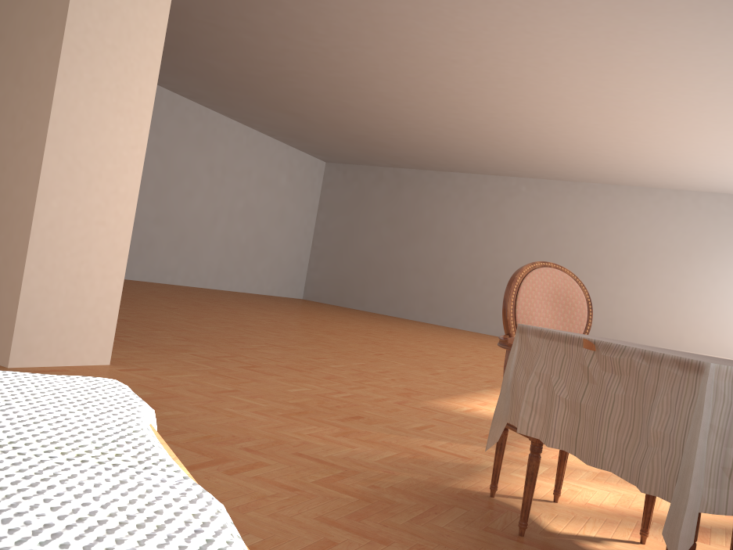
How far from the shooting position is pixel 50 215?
355 cm

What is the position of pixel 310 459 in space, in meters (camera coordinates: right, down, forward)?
(-0.22, 0.73, 2.72)

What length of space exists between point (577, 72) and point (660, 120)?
7.65ft

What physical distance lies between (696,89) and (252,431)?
28.0 ft

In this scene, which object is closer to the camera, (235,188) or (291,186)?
(235,188)

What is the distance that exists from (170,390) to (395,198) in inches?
617

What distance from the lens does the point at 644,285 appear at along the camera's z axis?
1583 centimetres

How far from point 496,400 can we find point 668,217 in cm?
1210

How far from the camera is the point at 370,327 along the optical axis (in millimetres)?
12035

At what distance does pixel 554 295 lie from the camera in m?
2.74

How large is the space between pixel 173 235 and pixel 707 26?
36.3 ft

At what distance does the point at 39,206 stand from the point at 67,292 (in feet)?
1.63

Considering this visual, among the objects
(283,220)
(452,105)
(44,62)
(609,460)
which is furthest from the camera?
(283,220)

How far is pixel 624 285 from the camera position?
16.0 meters

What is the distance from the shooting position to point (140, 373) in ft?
12.9

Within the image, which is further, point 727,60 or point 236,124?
point 236,124

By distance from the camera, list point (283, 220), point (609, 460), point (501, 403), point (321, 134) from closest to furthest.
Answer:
1. point (609, 460)
2. point (501, 403)
3. point (321, 134)
4. point (283, 220)

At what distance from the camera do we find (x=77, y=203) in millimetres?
3687

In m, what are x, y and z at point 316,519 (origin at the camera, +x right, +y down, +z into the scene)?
(-0.15, 0.73, 2.06)

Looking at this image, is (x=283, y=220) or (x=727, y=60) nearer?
(x=727, y=60)

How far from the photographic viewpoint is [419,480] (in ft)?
8.82

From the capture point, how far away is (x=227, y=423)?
308 cm

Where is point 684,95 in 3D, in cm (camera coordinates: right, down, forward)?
(433, -245, 958)
